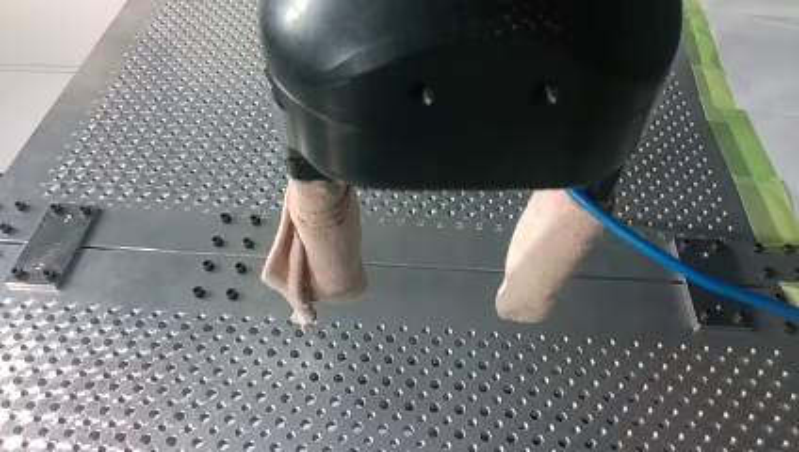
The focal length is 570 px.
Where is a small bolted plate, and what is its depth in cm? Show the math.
Location: (36, 274)
Edge pixels: (30, 288), (77, 207)
Apparent size = sqrt((77 - 30)^2 + (288 - 207)^2) = 94 px
Actual size: about 9.5 cm
Depth = focal length * actual size / apparent size = 570 * 9.5 / 94 = 57.6 cm
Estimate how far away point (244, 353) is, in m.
0.487
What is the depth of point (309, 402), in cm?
46.0
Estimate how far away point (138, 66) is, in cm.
74.2
